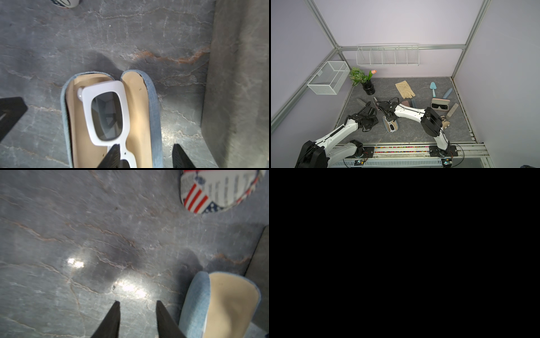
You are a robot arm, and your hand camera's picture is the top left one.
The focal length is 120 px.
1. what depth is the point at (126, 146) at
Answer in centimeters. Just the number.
13.5
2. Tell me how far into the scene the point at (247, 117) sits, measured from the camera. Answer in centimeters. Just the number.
8.1
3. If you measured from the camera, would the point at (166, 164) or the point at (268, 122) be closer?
point at (268, 122)
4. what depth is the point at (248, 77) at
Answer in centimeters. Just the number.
7.8
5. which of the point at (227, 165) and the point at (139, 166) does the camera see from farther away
point at (139, 166)
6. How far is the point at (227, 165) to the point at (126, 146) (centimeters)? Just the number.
9.6
